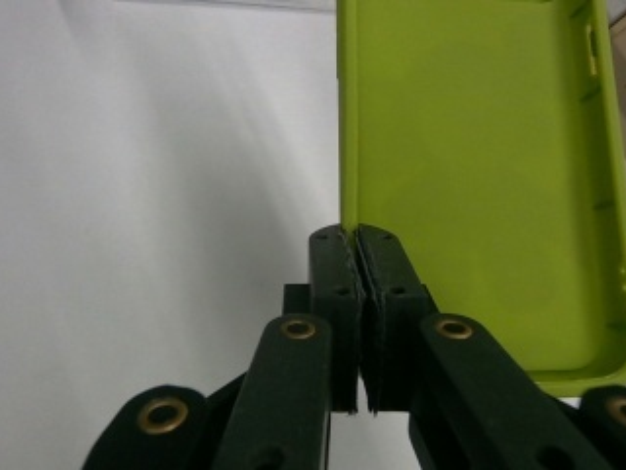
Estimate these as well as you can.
Prompt: What's the extra depth of pixel (184, 237) beyond pixel (77, 343)? Report lengths in cm.
Response: 3.5

Prompt: What's the extra depth of pixel (554, 85) beyond pixel (321, 386)? Report lengths in cm.
Response: 4.8

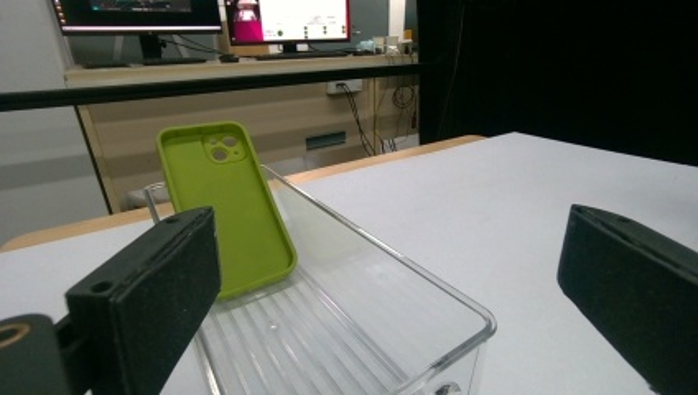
Prompt: What's the extra depth of pixel (203, 23) beyond pixel (667, 326)? Report lengths in cm.
Response: 154.6

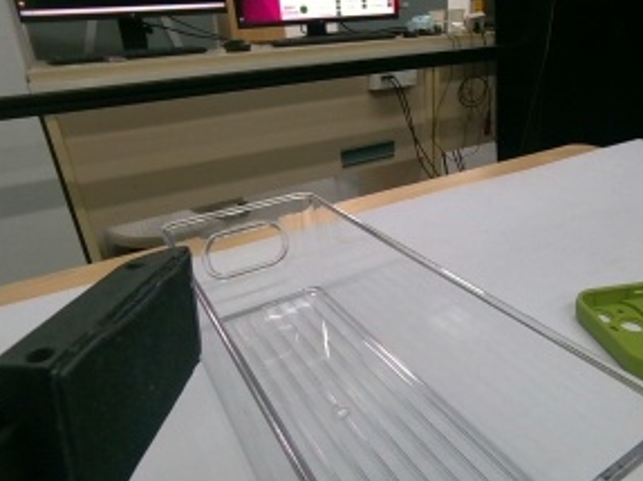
Prompt: What's the extra depth of pixel (41, 236) beyond pixel (366, 215)? Report lengths in cm.
Response: 85.5

